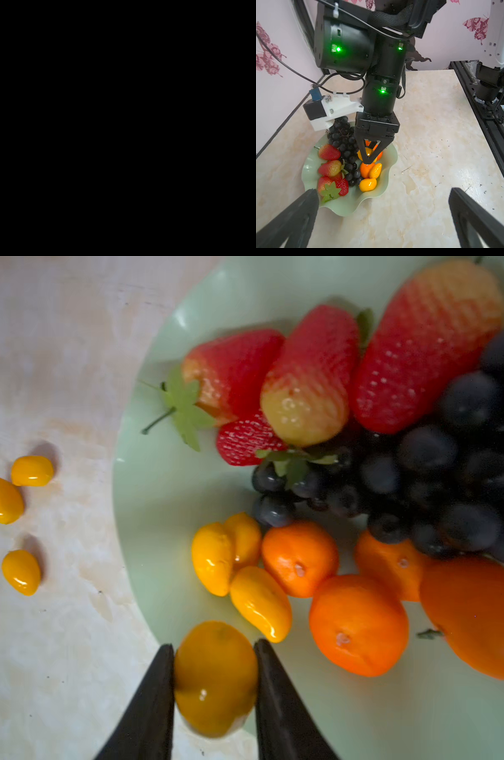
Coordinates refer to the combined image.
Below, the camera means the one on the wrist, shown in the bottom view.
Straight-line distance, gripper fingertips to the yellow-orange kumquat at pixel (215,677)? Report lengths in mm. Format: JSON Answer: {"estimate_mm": 13}
